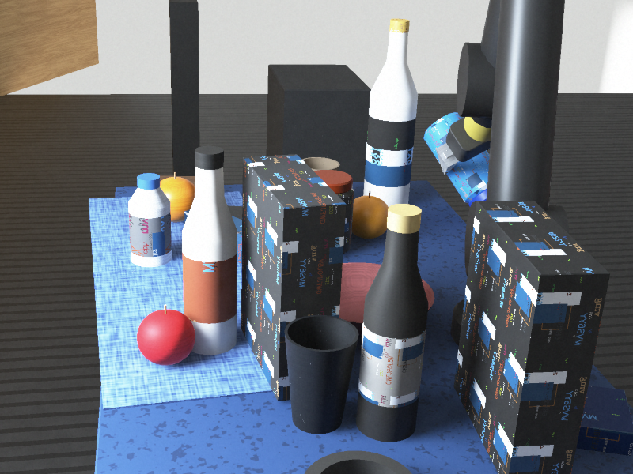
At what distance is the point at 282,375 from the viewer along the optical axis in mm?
882

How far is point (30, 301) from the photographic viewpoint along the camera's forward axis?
9.429 feet

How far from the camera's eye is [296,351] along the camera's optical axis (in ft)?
2.660

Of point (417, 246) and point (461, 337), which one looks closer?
point (417, 246)

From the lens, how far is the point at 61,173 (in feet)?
13.304

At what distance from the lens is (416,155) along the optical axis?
4.559 meters

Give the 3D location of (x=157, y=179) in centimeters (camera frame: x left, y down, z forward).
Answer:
(21.2, -7.6, 114.8)

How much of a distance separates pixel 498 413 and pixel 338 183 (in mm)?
480

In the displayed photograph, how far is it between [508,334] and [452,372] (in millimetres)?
204

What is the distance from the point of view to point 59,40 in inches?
227.79

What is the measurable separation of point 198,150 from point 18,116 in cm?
434.1

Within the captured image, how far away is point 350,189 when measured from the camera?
4.000ft

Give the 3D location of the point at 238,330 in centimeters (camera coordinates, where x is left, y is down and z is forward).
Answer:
(9.2, 11.1, 102.6)

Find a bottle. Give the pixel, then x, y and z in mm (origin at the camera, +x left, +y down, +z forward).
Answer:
(210,258), at (113, 23, 926)

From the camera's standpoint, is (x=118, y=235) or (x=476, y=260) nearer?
(x=476, y=260)

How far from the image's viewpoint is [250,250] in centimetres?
95.0

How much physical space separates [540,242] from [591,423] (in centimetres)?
20.5

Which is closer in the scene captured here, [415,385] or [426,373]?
[415,385]
